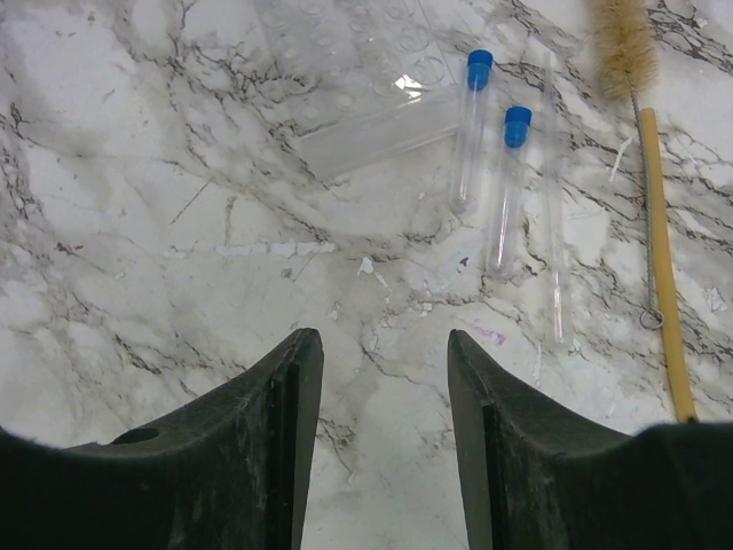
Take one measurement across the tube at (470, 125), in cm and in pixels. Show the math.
Physical span ≈ 8.4 cm
Edges: (460, 214), (479, 50)
Apparent span = √((479 − 460)² + (214 − 50)²) = 165 px
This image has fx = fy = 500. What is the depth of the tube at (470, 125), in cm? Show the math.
Distance = focal length × physical span / apparent span = 500 × 8.4 / 165 = 25.5 cm
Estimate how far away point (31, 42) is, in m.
0.281
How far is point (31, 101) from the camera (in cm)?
27.2
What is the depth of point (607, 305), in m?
0.226
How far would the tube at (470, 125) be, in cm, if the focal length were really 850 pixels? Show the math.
Distance = focal length × physical span / apparent span = 850 × 8.4 / 165 = 43.3 cm
